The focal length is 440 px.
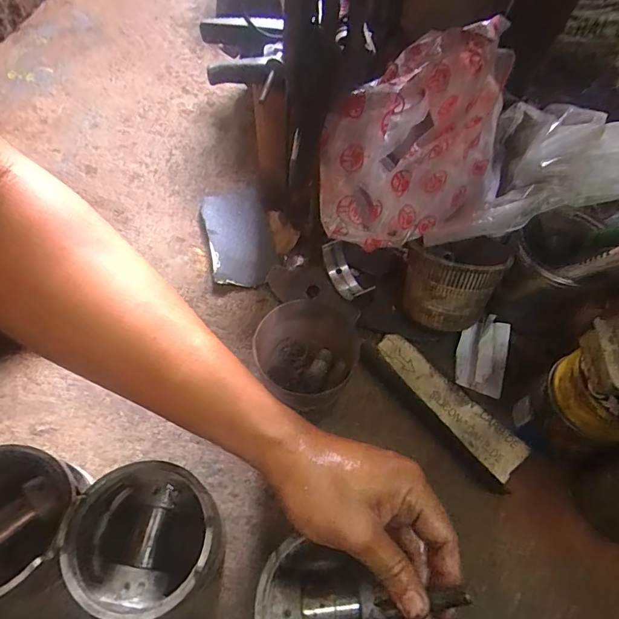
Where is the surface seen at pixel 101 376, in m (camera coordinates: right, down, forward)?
(-0.128, 0.041, 0.274)

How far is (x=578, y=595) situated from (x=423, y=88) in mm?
411

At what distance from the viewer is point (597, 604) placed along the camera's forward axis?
0.350 m

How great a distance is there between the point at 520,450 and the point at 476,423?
42mm

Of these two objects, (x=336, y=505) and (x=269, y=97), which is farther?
(x=269, y=97)

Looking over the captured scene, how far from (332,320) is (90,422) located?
24.0 centimetres

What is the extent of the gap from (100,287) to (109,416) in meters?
0.201

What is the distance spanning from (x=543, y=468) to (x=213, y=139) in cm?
55.0

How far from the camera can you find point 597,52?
66.1 centimetres

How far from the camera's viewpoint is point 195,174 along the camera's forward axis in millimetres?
578

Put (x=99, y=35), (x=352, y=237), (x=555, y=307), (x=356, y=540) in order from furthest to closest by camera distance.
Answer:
(x=99, y=35) → (x=555, y=307) → (x=352, y=237) → (x=356, y=540)

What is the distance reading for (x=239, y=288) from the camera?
482mm

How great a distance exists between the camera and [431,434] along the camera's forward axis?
40.5 cm

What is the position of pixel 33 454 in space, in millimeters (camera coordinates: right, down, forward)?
(-196, 103, 315)

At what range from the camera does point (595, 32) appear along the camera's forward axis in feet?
2.063

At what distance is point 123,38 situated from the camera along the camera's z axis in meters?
0.745

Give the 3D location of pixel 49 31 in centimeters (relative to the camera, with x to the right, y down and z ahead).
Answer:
(-43.7, -46.9, 74.8)

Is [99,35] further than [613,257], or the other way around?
[99,35]

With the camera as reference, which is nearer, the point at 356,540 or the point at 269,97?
the point at 356,540

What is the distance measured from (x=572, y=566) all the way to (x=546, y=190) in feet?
1.030

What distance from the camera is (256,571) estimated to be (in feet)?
1.146

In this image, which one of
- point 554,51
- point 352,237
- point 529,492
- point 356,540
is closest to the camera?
point 356,540

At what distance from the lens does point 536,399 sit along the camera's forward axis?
377 mm
